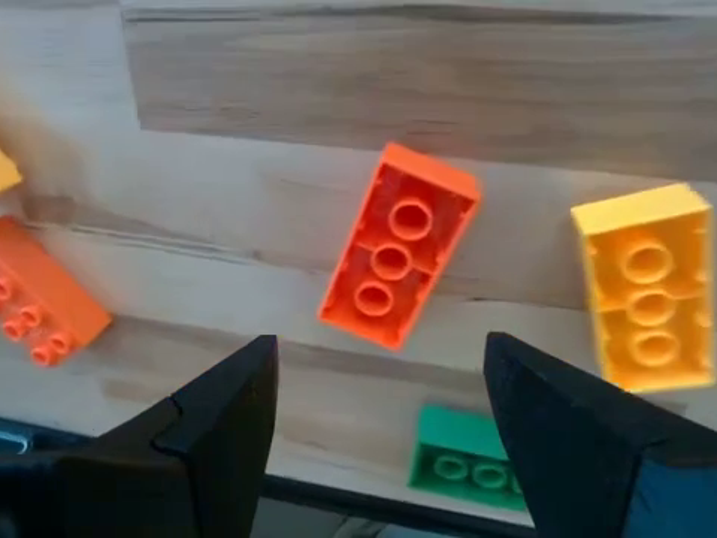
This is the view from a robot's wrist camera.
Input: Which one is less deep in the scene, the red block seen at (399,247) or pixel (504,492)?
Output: the red block seen at (399,247)
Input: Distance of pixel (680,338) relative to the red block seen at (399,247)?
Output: approximately 94 mm
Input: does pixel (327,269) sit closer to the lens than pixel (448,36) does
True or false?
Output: false
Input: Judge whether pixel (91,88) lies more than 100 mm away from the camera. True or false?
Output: true
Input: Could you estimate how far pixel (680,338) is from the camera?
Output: approximately 156 mm
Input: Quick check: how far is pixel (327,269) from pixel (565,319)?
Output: approximately 91 mm
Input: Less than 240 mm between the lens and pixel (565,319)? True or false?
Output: true
